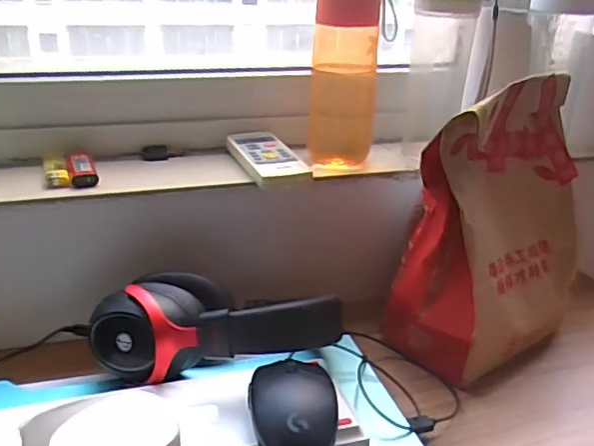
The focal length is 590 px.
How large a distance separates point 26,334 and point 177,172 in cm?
23.1

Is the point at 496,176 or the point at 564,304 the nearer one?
the point at 496,176

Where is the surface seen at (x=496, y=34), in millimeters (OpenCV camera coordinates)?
(209, -198, 630)

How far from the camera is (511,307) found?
58.5 centimetres

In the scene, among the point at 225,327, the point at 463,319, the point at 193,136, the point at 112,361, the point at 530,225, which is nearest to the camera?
the point at 225,327

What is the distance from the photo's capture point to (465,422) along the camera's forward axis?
0.53 meters

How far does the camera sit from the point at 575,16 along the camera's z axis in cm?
67.5

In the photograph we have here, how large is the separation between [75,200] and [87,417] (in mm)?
300

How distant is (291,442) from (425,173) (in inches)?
10.95

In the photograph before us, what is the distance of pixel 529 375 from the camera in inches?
24.06

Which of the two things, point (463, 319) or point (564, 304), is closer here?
point (463, 319)

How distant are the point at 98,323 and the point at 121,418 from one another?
19.4cm

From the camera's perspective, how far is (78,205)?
569mm

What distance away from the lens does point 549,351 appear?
0.65 m

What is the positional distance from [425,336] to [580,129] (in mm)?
357

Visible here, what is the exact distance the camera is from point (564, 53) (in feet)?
2.27

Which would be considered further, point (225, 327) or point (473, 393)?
point (473, 393)

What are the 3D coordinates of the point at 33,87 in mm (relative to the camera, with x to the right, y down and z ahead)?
(-290, -149, 640)

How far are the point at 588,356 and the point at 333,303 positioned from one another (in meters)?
0.32

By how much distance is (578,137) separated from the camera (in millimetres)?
744

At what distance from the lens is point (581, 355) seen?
0.65 metres

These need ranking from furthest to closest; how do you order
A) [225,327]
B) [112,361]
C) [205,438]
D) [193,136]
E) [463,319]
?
[193,136] > [463,319] > [112,361] > [225,327] > [205,438]

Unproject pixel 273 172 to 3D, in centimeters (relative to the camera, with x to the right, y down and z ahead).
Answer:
(-2.4, -5.0, 58.1)
